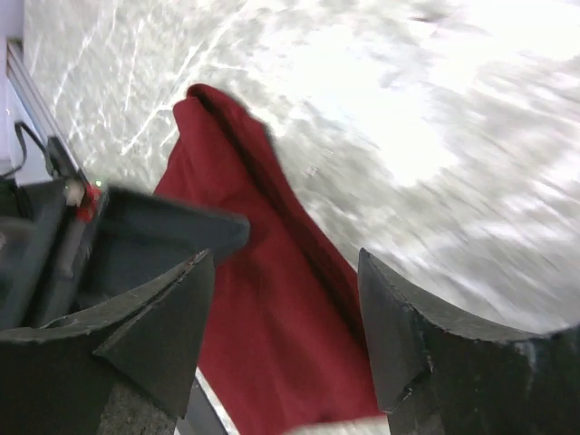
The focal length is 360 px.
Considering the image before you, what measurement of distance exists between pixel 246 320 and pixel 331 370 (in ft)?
0.265

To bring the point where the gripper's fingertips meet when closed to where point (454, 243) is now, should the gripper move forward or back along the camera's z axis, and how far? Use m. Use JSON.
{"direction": "forward", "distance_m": 0.037}

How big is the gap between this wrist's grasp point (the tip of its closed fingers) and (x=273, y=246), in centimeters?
10.0

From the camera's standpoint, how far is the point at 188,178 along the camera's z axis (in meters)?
0.284

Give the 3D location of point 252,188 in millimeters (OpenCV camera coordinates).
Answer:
(-32, -19, 251)

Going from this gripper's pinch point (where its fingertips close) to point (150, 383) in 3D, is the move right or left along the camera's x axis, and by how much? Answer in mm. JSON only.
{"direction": "left", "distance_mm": 31}

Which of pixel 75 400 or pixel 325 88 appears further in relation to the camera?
pixel 325 88

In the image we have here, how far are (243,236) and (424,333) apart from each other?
0.153 meters

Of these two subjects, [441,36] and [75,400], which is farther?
[441,36]

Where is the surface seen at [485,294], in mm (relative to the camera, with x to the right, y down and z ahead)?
(97, 41, 182)

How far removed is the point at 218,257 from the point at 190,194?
0.321ft

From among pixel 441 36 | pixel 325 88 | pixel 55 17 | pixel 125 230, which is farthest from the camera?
pixel 55 17

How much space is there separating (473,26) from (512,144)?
0.056m

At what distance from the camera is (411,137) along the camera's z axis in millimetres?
188

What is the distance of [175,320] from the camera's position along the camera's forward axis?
103 millimetres

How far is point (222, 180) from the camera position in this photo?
0.248m

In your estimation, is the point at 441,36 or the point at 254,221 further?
the point at 254,221

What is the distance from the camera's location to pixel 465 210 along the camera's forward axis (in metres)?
0.179

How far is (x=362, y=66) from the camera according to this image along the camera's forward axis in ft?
0.644

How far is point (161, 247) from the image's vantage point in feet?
0.643

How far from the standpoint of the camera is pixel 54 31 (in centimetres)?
45.3

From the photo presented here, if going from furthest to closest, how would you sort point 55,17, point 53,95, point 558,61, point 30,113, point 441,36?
point 30,113 > point 53,95 > point 55,17 > point 441,36 > point 558,61

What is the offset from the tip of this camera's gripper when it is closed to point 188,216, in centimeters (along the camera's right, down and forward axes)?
(-5.7, -1.8, 5.6)

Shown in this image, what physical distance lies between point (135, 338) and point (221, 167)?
18.2 centimetres

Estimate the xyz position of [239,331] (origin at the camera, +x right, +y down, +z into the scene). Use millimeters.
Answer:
(-47, 95, 292)

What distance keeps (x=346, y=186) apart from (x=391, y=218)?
0.034m

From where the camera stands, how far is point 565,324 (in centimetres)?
16.2
